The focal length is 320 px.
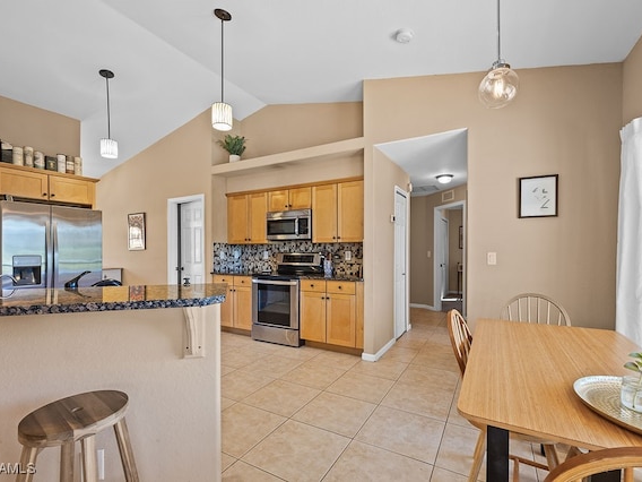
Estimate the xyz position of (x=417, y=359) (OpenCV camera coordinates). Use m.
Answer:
(1.11, 1.36, 3.64)

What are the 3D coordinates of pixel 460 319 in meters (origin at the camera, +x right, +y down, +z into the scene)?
(0.88, 0.50, 2.01)

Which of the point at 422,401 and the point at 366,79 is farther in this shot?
the point at 366,79

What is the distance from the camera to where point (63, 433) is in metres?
1.04

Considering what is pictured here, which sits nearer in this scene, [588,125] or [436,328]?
[588,125]

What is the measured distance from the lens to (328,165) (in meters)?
4.16

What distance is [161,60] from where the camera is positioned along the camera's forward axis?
365 cm

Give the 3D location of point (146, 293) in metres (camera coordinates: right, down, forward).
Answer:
(-0.80, 0.24, 1.44)

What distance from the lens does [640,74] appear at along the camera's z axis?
2.44 m

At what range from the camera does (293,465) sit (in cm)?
189

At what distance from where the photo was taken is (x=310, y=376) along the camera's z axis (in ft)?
10.4

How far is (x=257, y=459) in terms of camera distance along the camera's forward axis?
1944 mm

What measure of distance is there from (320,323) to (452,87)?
9.85ft

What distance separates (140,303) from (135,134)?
490cm

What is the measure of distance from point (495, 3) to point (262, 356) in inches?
154

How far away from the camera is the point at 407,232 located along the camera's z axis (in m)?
4.83

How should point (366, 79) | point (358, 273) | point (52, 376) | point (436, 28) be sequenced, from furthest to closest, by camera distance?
point (358, 273)
point (366, 79)
point (436, 28)
point (52, 376)

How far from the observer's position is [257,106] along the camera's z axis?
479 cm

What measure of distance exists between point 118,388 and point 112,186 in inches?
225

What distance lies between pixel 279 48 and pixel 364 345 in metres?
3.26

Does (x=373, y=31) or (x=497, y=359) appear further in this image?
(x=373, y=31)

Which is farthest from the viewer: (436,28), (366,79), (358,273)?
(358,273)

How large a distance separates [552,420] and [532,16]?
2775 millimetres
